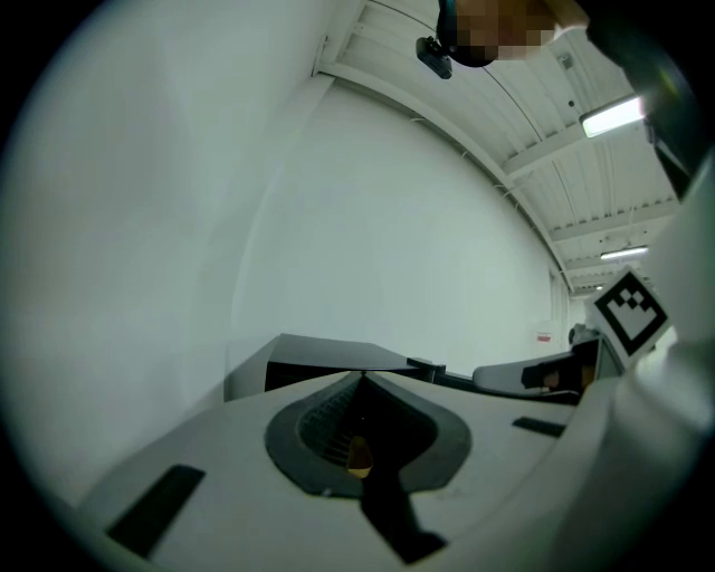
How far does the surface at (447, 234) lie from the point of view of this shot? around 960 millimetres
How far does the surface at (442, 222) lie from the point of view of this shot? around 958 millimetres
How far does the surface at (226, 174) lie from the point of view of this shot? around 467 millimetres
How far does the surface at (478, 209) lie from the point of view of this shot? around 1188 millimetres
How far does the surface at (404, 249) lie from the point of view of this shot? around 812 millimetres
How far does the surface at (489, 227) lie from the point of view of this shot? around 1226 millimetres
